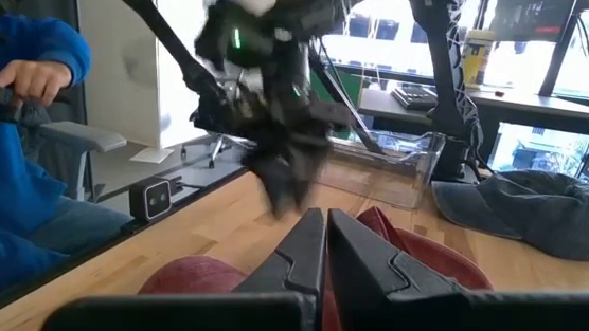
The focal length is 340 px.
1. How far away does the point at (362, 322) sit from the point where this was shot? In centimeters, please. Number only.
7.1
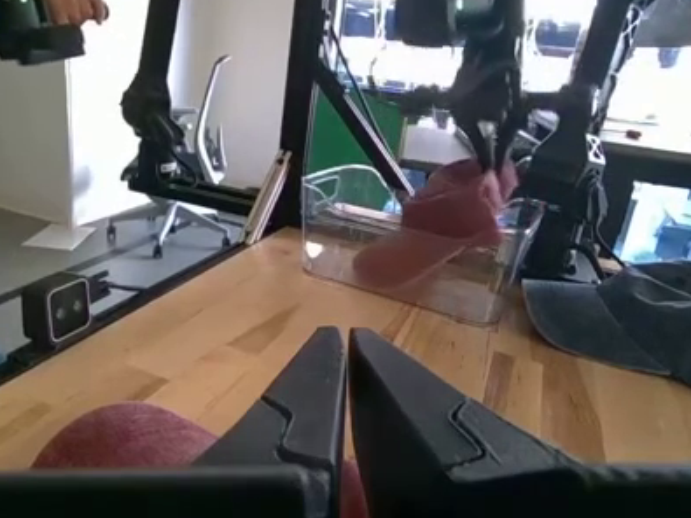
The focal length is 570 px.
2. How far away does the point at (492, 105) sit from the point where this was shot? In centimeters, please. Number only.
54.4
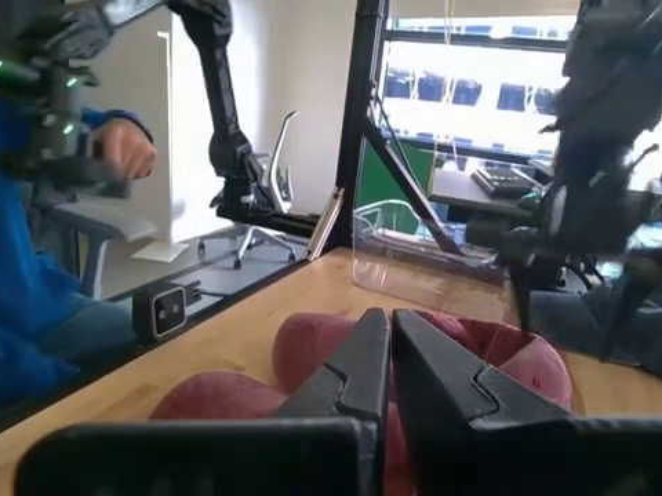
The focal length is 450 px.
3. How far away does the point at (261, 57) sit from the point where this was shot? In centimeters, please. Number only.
329.7
